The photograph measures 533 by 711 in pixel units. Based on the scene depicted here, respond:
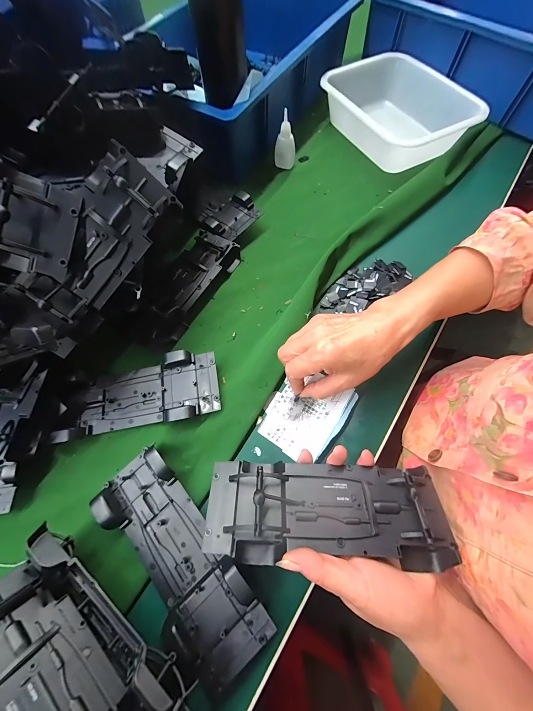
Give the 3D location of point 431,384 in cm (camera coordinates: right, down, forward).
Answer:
(21.5, 3.8, 36.8)

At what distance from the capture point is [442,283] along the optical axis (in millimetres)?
271

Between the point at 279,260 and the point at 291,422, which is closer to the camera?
the point at 291,422

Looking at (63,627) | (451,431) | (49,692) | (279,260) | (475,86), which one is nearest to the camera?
(49,692)

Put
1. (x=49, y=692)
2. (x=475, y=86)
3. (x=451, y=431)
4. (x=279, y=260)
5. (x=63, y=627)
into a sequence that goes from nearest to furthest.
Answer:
(x=49, y=692) → (x=63, y=627) → (x=451, y=431) → (x=279, y=260) → (x=475, y=86)

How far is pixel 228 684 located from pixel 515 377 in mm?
342

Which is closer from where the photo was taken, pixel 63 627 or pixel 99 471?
pixel 63 627

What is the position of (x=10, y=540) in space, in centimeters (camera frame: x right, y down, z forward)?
(-25.9, 18.6, 27.0)

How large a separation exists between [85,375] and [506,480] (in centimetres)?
41.7

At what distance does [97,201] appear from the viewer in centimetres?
23.9

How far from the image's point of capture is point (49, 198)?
22.6cm

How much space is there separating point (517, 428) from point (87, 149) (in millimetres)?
464

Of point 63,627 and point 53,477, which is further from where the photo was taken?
point 53,477

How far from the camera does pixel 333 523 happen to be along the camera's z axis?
8.79 inches

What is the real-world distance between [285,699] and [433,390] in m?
0.615

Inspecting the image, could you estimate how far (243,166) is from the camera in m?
0.457

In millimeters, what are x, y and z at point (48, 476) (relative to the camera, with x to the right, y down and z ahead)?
(-239, 132, 294)

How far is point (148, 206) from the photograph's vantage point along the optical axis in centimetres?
24.0

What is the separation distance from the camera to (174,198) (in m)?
0.248

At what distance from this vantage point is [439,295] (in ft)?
0.869

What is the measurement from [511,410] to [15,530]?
0.477 meters

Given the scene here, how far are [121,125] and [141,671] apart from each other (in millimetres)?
472

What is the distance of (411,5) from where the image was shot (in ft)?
1.590
